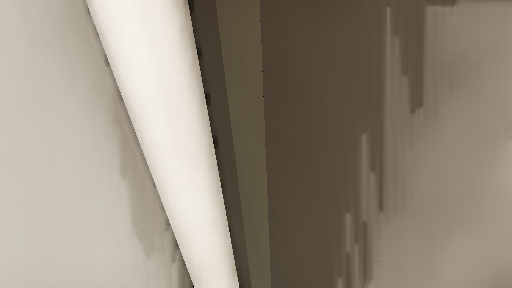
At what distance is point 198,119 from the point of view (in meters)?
0.669

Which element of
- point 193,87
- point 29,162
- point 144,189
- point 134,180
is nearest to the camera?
point 29,162

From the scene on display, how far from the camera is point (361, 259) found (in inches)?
6.94

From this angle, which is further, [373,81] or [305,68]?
[305,68]

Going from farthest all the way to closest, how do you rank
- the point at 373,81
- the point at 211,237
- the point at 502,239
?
1. the point at 211,237
2. the point at 373,81
3. the point at 502,239

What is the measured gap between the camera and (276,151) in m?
0.274

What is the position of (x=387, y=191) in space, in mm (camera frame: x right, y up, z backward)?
(45, -16, -136)

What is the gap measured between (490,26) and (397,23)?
0.031 meters

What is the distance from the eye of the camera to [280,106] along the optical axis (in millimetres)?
235

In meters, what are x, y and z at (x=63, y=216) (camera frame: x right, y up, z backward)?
(-0.087, -0.033, -0.181)

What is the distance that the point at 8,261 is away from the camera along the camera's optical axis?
120 millimetres

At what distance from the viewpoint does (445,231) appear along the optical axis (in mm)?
110

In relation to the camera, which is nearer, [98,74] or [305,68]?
[305,68]

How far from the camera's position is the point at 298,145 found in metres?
0.221

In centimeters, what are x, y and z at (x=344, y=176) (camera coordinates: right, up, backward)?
(3.7, -1.4, -16.9)

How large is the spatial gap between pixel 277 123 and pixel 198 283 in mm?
927

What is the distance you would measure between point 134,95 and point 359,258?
0.489 m

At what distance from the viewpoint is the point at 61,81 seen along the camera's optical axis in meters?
0.247

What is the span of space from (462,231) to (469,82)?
0.040 m

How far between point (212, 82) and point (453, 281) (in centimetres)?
42.1

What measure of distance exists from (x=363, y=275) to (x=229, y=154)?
368mm

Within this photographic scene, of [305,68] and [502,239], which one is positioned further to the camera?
[305,68]

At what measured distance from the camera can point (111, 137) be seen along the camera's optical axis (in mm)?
382
